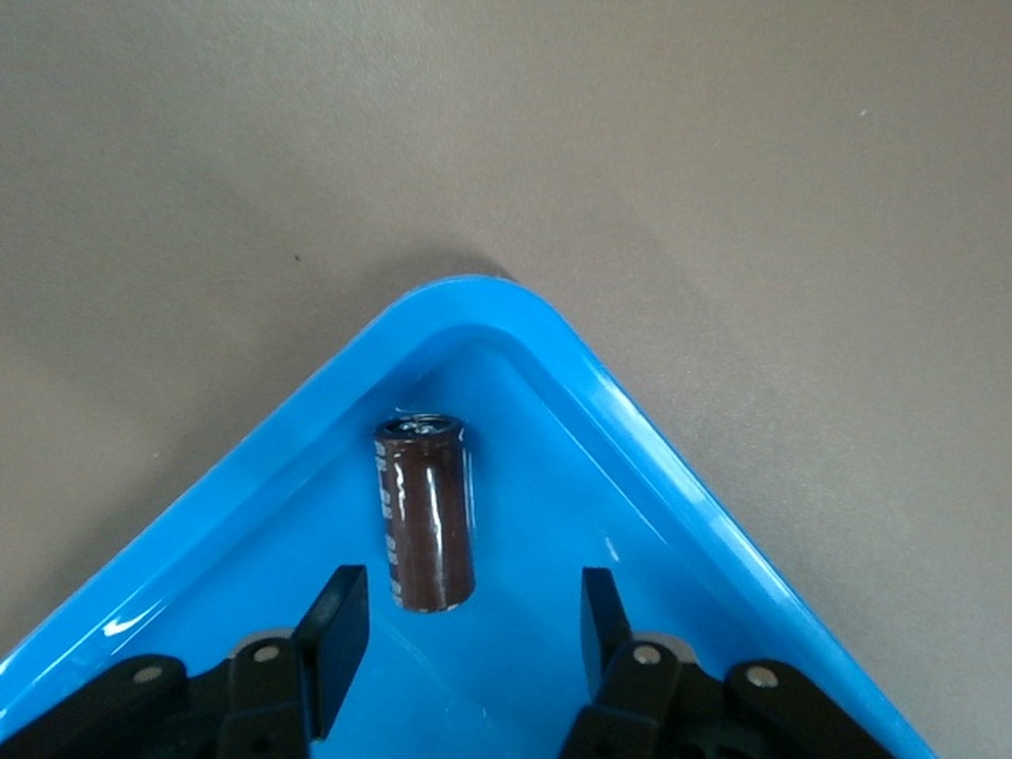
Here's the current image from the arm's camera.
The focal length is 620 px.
Judging by the image, how wide do you think the brown capacitor is?
a. 0.125 meters b. 0.028 meters c. 0.059 meters
-> b
The tray — depth?
a. 0.426 meters b. 0.194 meters
-> b
What is the longest measurement of the brown capacitor?
a. 0.067 meters b. 0.031 meters c. 0.099 meters d. 0.046 meters
-> a
The tray @ x=696, y=492 from the brown capacitor @ x=422, y=509, distance?
a. 0.245 meters b. 0.174 meters c. 0.123 meters d. 0.087 meters
-> d
